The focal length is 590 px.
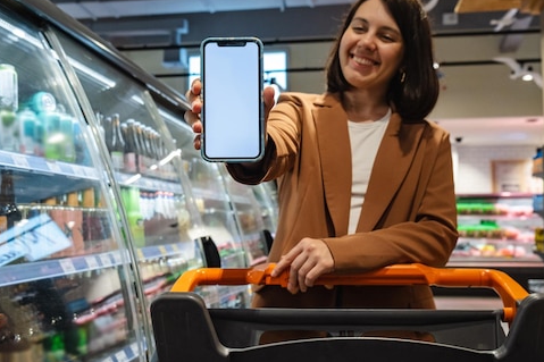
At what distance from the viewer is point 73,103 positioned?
2078 mm

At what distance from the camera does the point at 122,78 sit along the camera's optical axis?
2.79m

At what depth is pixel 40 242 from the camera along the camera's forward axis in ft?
6.15

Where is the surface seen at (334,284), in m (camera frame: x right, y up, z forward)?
(0.12, -0.19, 1.09)

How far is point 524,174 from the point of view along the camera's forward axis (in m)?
13.0

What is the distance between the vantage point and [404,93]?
1364 millimetres

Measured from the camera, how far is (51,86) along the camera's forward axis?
215 centimetres

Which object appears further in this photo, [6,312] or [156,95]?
[156,95]

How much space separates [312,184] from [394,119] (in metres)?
0.24

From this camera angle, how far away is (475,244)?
8.54 metres

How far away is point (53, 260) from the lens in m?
1.80

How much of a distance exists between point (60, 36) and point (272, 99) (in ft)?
4.38

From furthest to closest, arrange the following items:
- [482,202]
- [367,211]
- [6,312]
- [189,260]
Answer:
[482,202] > [189,260] > [6,312] > [367,211]

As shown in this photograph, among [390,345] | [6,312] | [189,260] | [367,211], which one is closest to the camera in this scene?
[390,345]

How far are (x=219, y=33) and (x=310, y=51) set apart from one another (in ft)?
5.13

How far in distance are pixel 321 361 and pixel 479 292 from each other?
798 cm

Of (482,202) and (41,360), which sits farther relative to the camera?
(482,202)

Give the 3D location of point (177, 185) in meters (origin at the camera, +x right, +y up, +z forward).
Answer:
(-0.54, -0.03, 3.36)

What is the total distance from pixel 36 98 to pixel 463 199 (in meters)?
7.61

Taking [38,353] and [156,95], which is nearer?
[38,353]

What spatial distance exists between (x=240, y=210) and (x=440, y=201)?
3597mm

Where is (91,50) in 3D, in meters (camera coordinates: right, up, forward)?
(-0.71, 0.51, 2.31)

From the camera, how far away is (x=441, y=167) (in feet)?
4.30
